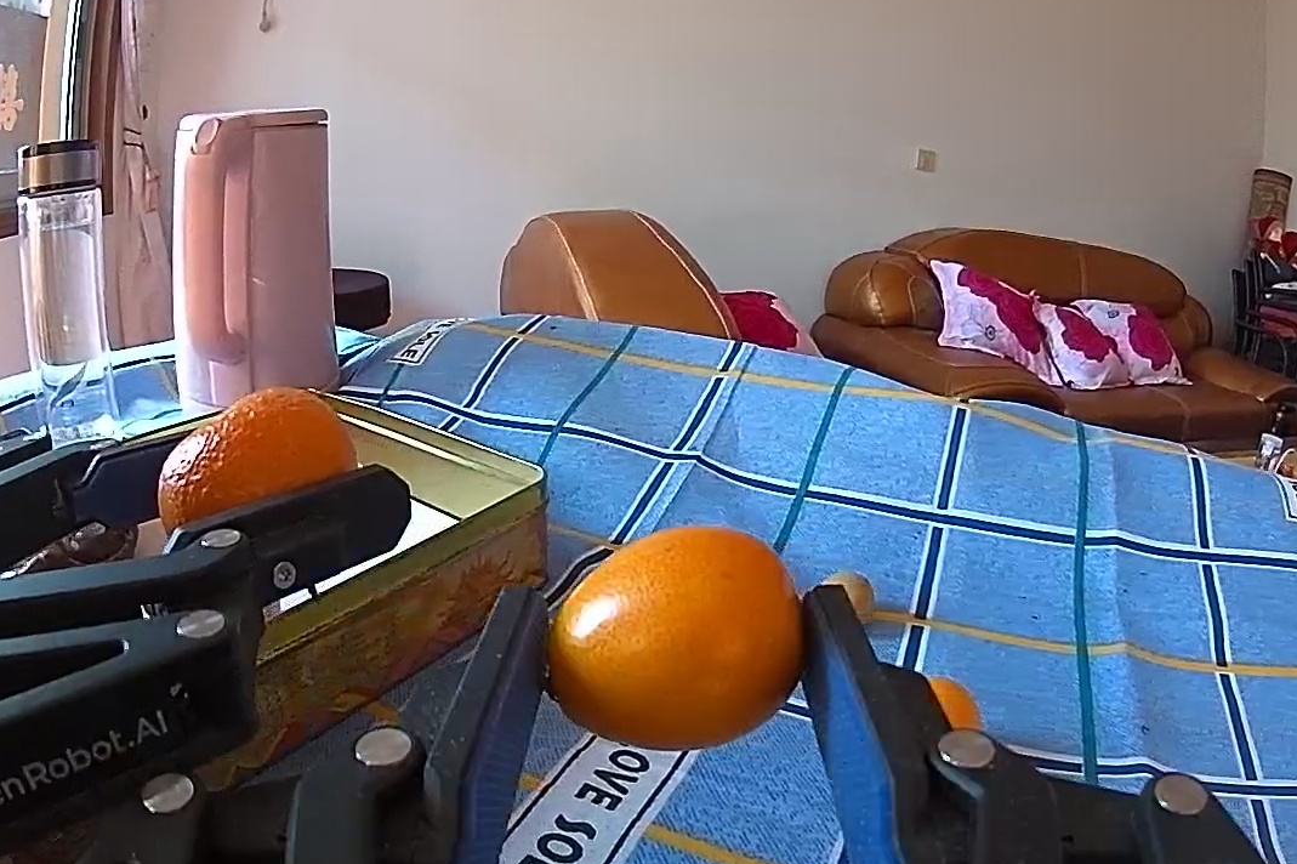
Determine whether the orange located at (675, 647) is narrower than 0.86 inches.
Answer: No
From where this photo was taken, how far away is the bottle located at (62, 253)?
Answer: About 14.2 inches
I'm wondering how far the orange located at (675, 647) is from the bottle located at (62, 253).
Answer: About 19.5 inches
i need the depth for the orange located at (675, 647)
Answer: About 3.9 inches
